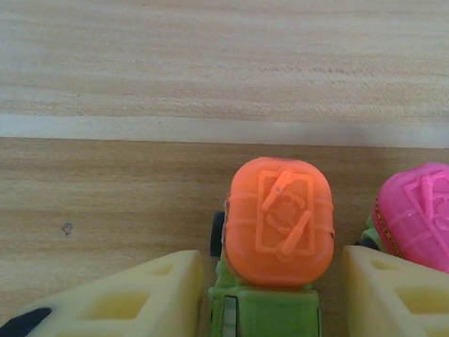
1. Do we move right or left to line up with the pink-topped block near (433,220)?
Right.
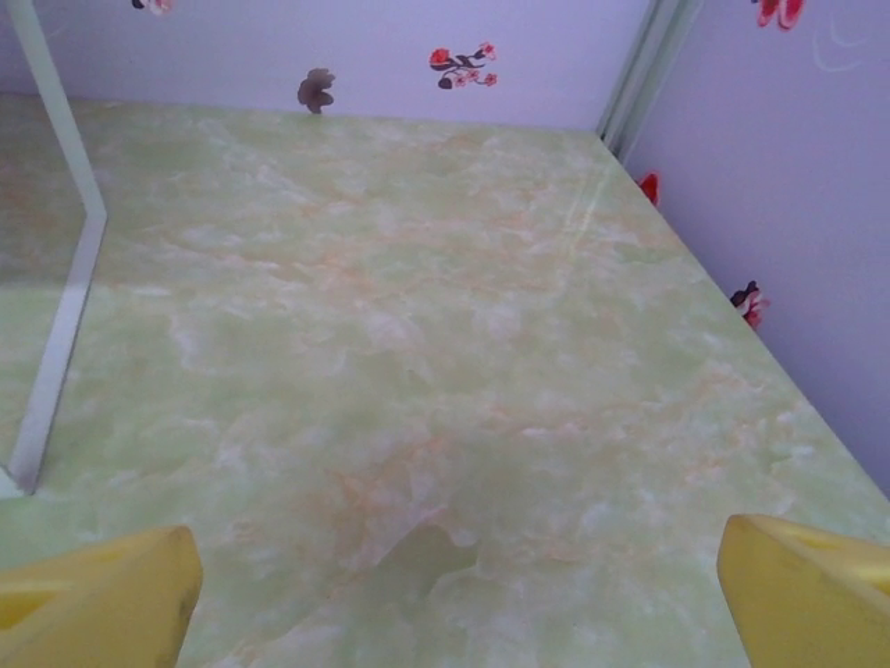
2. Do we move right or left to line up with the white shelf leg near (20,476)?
Left.
